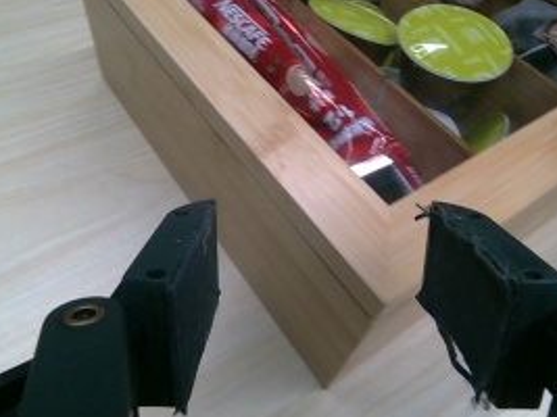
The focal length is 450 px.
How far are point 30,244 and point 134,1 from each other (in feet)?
0.398

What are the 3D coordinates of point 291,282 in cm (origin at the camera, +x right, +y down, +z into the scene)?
(0.5, 2.8, 16.8)

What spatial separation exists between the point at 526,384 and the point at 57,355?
0.074 metres

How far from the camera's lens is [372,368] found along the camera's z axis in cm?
19.7

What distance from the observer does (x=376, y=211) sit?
137 millimetres

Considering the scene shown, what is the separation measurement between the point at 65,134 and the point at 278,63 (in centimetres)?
14.1

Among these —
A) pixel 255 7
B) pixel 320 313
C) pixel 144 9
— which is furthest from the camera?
pixel 255 7

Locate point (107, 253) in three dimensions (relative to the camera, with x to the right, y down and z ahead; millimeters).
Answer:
(-81, 21, 217)

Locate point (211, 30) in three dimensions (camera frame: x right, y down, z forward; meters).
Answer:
(-0.026, -0.070, 0.180)

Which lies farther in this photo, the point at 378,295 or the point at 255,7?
the point at 255,7

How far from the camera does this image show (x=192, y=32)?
0.178 metres

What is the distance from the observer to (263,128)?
152mm

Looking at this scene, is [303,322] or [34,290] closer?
[303,322]

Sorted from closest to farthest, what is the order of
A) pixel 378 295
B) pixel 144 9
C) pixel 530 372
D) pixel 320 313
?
1. pixel 530 372
2. pixel 378 295
3. pixel 320 313
4. pixel 144 9

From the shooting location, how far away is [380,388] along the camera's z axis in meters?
0.192

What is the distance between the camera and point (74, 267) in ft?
0.691

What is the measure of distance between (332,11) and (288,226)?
128mm

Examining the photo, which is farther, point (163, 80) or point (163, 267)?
point (163, 80)

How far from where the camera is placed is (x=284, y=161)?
144 millimetres

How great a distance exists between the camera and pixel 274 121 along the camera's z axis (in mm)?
154

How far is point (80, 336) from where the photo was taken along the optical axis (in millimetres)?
64

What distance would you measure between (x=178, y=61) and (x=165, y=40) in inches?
0.53

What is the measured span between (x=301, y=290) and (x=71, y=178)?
0.484ft
